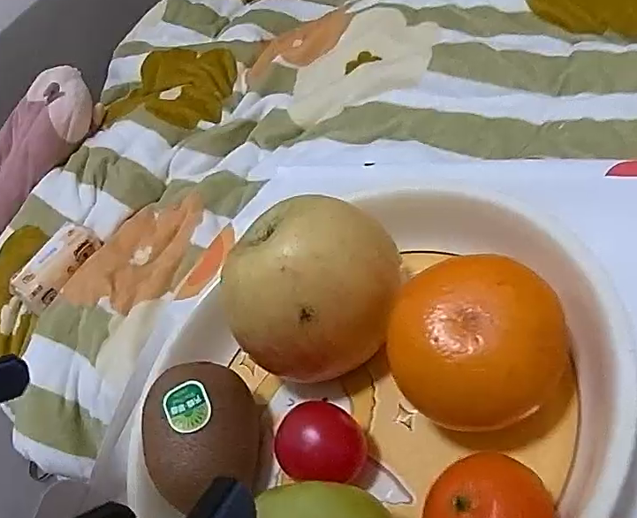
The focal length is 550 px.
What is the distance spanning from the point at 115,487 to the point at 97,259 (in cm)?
59.6

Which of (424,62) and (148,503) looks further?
(424,62)

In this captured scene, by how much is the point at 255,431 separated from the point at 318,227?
3.24 inches

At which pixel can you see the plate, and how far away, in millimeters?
[618,369], 134 millimeters

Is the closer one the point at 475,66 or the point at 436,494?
the point at 436,494

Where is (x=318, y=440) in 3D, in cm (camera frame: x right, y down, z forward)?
(-0.1, 5.9, 17.3)

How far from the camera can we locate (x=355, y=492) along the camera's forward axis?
14.2 cm

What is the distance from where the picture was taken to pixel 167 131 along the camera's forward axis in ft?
2.996

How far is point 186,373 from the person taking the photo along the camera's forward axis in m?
0.207

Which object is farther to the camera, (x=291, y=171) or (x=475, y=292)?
(x=291, y=171)

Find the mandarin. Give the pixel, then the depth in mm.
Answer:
[490, 515], 124 mm

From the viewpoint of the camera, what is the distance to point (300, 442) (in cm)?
17.5

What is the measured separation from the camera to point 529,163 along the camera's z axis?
27.2 cm

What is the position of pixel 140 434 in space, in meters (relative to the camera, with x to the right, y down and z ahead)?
(-0.079, 0.071, 0.216)

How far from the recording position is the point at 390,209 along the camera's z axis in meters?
0.232

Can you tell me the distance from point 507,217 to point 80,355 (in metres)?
0.641

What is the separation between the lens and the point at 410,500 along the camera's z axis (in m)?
0.169

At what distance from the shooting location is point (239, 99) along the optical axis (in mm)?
933

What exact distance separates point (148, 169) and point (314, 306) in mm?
772
